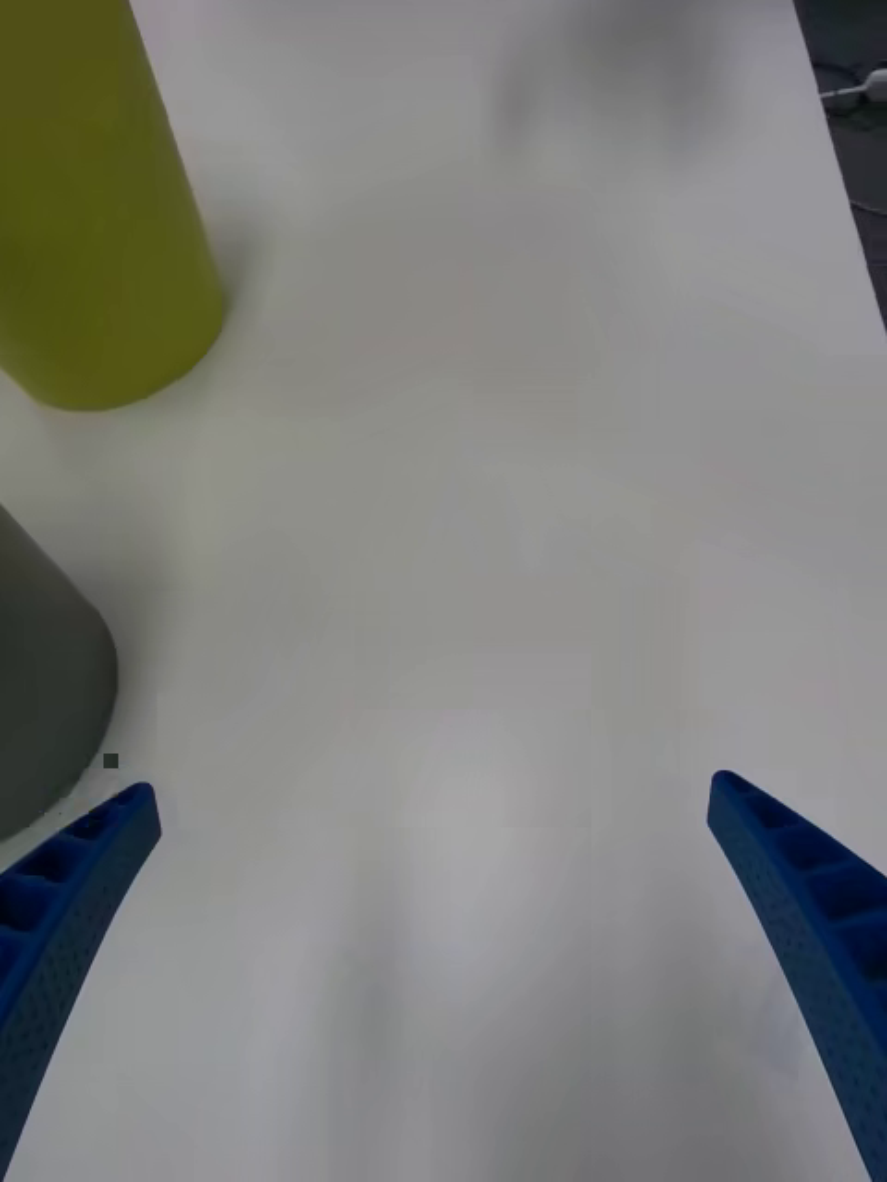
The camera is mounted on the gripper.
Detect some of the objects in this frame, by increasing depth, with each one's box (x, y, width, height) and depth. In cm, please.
1. gray cup: [0, 508, 116, 330]; 32.6 cm
2. yellow-green cup: [0, 0, 224, 410]; 40.6 cm

